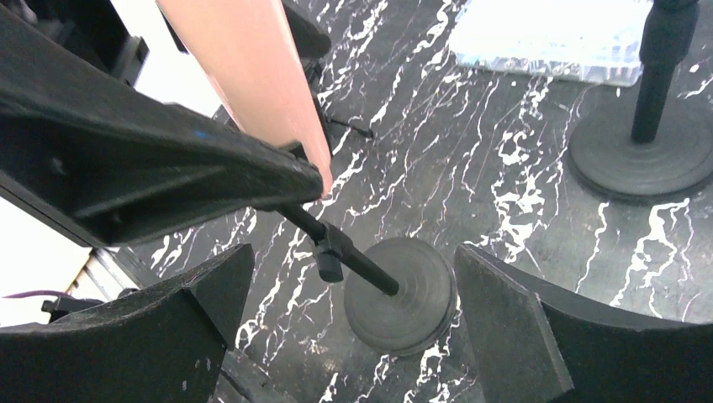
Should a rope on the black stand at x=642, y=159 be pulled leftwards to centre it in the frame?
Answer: yes
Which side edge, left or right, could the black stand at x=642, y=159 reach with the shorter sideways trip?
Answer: right
